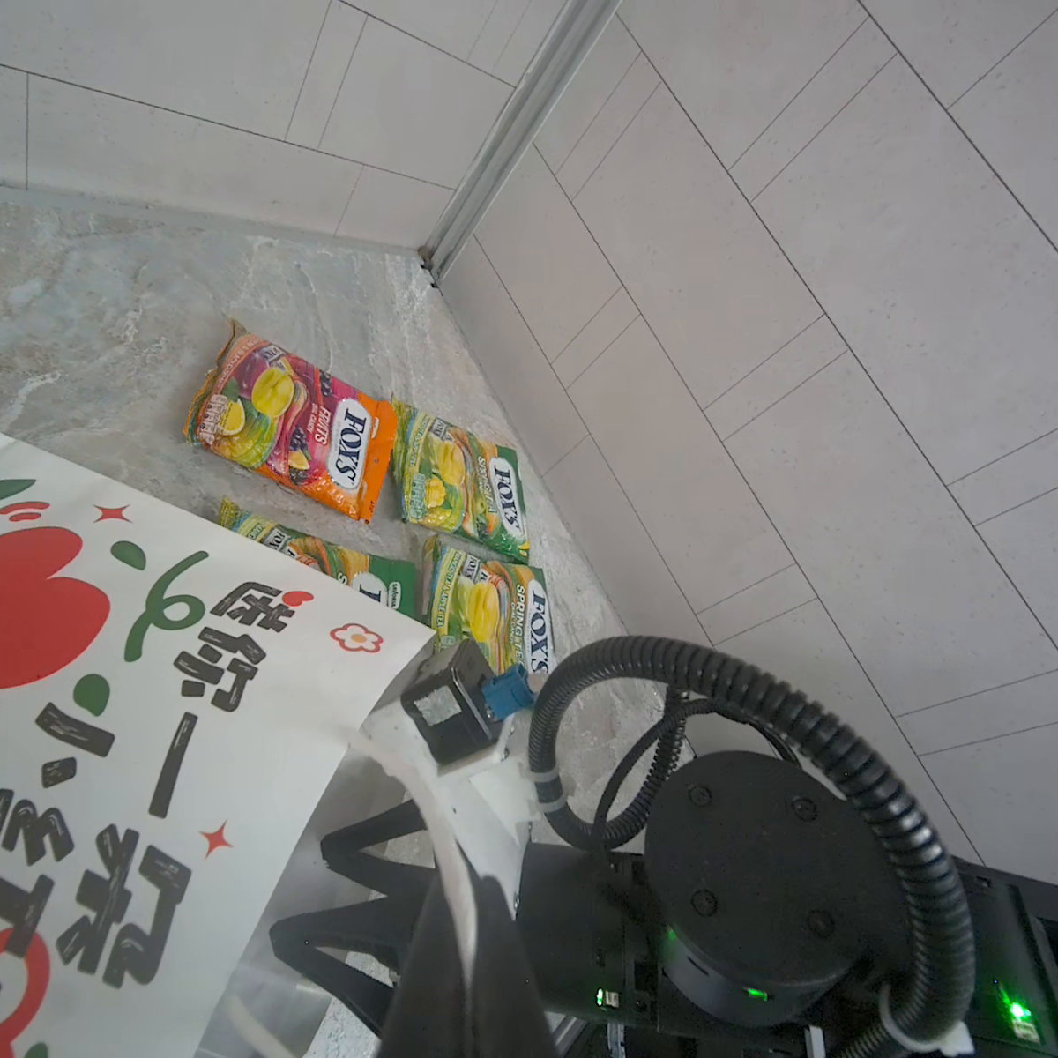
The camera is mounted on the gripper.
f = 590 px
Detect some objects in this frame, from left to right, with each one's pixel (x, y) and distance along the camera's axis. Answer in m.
orange candy packet: [263, 407]; 0.499 m
green candy packet: [392, 583]; 0.521 m
green candy packet: [450, 479]; 0.600 m

